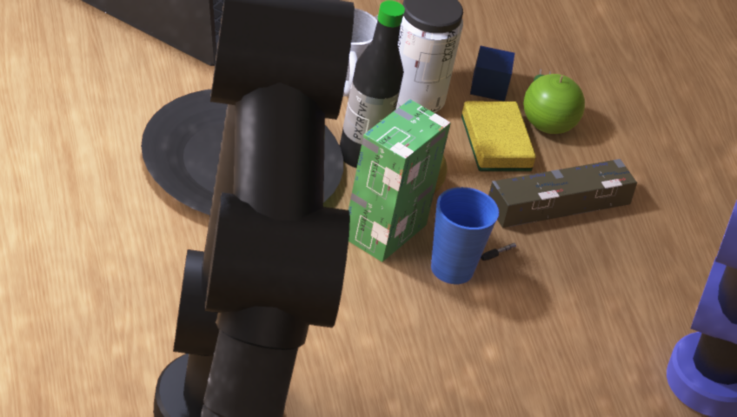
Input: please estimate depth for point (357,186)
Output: 2.68 m
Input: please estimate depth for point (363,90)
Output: 2.76 m
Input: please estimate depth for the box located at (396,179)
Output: 2.63 m
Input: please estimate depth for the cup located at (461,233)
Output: 2.64 m
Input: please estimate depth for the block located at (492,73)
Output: 2.95 m
